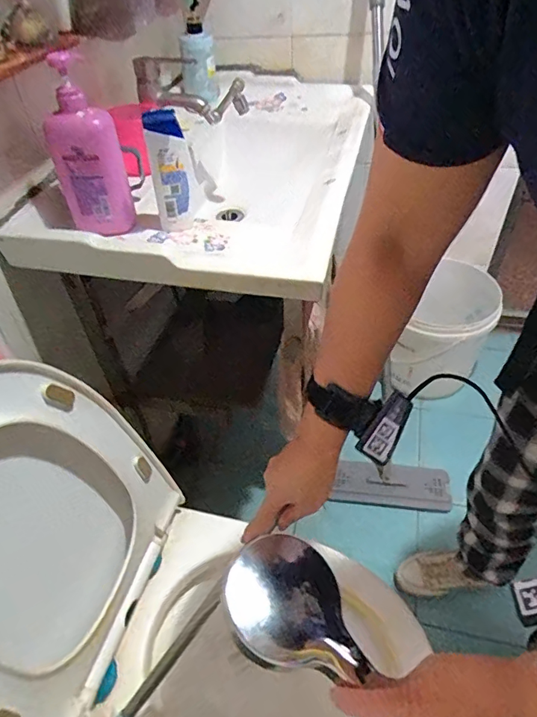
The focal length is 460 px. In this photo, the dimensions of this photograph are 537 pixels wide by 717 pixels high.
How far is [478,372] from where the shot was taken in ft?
4.620

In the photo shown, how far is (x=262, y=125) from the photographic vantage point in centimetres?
107.0

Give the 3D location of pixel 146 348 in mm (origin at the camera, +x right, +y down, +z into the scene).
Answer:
(-288, -23, 1088)

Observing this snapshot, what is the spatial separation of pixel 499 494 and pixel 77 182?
77.9 cm

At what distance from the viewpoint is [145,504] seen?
0.673 m

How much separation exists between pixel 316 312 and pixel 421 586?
0.662 m

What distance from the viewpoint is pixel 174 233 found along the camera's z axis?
2.291 feet

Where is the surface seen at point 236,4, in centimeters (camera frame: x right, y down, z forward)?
(-7.0, -78.5, 102.2)

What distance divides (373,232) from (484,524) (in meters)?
0.702

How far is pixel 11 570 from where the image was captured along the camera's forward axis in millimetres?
541

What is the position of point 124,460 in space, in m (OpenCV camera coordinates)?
(-0.195, 0.138, 0.625)

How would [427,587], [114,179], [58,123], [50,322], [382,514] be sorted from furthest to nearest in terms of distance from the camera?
[382,514] → [427,587] → [50,322] → [114,179] → [58,123]

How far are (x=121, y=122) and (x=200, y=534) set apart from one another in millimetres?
634

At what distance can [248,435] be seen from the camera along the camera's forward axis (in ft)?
4.409

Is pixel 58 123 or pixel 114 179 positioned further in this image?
pixel 114 179

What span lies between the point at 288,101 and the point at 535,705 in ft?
3.815

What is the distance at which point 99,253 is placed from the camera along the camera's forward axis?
1.979 feet

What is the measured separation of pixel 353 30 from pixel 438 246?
0.919 m

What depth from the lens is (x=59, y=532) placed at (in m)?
0.579

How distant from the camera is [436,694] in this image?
327 mm

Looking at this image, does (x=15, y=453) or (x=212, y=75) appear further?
(x=212, y=75)

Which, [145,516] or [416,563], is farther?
[416,563]

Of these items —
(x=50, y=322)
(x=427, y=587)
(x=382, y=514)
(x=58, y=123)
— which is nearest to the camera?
(x=58, y=123)
